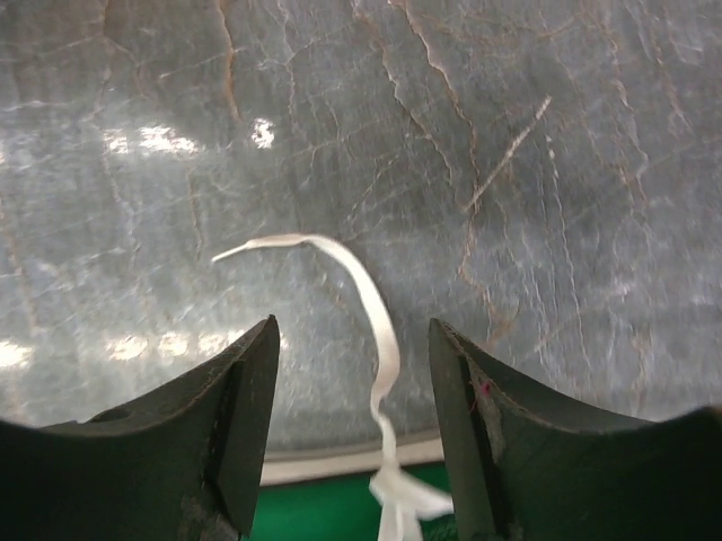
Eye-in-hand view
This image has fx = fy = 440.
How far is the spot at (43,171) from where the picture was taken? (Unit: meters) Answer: Approximately 0.210m.
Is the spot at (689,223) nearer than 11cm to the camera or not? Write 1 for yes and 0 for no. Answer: 0
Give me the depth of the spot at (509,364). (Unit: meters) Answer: 0.224m, roughly.
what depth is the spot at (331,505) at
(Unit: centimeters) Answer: Approximately 19.3cm.
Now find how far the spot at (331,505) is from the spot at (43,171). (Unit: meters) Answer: Approximately 0.207m.
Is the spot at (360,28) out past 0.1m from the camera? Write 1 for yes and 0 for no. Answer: 1
